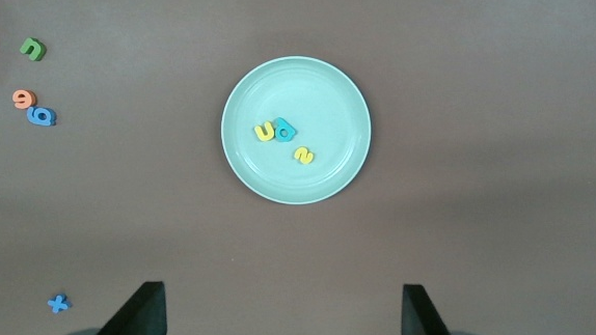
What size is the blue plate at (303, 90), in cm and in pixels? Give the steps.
Actual size ~ 19.8 cm
Edges: (243, 78), (348, 182)
Size in the image = sqrt((348 - 243)**2 + (182 - 78)**2) = 148 px
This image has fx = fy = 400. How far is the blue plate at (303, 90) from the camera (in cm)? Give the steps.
Depth = focal length * actual size / size in the image = 400 * 19.8 / 148 = 53.5 cm
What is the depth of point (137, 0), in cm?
52.9
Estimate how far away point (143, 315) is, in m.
0.130
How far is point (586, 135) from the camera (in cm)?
55.7
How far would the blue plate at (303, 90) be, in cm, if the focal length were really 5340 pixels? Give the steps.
Depth = focal length * actual size / size in the image = 5340 * 19.8 / 148 = 714.4 cm
